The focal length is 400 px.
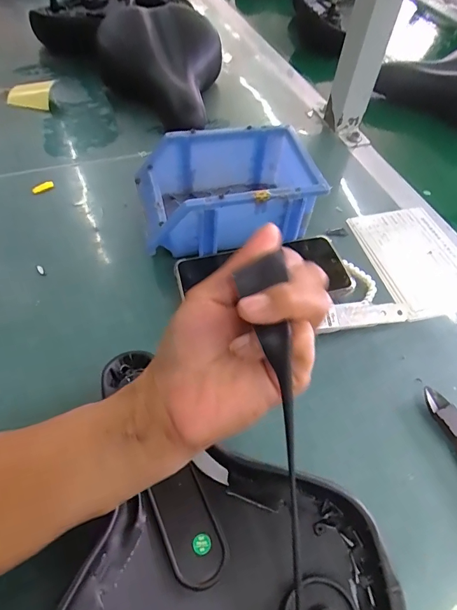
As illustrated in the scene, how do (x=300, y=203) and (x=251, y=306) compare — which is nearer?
(x=251, y=306)

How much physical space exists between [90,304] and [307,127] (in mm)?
447

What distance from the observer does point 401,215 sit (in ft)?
1.59

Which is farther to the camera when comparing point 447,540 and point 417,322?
point 417,322

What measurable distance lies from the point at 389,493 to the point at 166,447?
0.18 meters

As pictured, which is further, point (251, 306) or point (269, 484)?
point (269, 484)

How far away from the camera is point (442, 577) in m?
0.26

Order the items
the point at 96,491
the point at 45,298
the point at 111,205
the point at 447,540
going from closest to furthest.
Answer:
1. the point at 96,491
2. the point at 447,540
3. the point at 45,298
4. the point at 111,205

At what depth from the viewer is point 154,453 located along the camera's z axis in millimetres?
201

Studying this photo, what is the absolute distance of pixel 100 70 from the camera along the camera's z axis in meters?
0.65

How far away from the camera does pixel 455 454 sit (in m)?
0.31

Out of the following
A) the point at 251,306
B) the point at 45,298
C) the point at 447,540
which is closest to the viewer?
the point at 251,306

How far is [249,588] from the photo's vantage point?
0.22 m

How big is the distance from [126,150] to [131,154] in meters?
0.01

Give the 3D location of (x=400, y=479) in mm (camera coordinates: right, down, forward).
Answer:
(128, 130, 293)

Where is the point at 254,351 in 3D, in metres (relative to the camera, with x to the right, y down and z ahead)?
(0.013, 0.022, 0.190)

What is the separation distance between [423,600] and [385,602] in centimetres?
7.8

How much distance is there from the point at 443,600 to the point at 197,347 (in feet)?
0.78

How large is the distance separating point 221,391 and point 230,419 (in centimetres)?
1.4

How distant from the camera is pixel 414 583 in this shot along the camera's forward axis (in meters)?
0.26

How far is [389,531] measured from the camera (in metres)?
0.27

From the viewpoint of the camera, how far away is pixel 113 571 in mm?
208

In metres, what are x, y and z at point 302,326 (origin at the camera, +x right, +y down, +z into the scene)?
(0.034, 0.010, 0.182)
